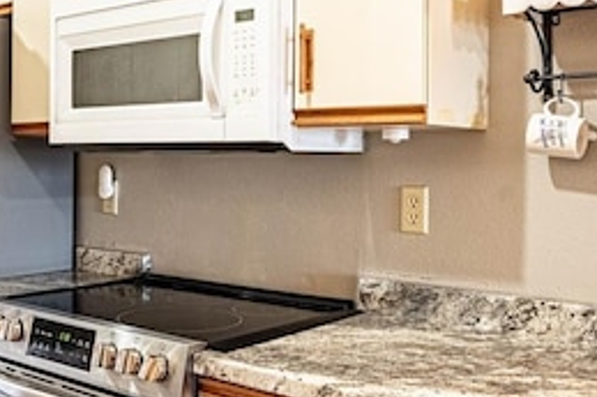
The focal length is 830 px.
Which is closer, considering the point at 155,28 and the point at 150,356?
the point at 150,356

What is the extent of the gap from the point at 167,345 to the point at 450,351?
0.57 metres

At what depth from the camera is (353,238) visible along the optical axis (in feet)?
7.25

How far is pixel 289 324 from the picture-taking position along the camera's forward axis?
1.93 m

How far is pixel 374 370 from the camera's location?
157 centimetres

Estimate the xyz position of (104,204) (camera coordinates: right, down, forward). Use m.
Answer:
(-0.66, 0.02, 2.76)

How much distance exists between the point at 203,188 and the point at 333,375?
1112 millimetres

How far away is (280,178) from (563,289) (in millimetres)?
792

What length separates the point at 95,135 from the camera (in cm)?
218

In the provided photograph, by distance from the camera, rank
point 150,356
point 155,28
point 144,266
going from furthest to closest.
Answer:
1. point 144,266
2. point 155,28
3. point 150,356

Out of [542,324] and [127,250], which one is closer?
[542,324]

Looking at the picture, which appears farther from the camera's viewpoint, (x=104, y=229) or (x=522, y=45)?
(x=104, y=229)

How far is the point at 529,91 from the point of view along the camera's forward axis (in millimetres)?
1941

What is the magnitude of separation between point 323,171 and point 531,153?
546 mm

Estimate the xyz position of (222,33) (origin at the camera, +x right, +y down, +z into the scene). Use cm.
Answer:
(-18, -38, 190)

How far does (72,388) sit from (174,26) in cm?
89

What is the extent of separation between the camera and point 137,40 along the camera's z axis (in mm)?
2087

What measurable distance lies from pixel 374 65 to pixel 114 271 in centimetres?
131

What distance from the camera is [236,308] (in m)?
2.18

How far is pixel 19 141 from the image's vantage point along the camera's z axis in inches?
102

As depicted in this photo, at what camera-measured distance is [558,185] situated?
1908 mm

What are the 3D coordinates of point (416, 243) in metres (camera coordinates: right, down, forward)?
(0.28, 0.11, 2.11)

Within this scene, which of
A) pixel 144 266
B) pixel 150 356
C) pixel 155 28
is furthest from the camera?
pixel 144 266
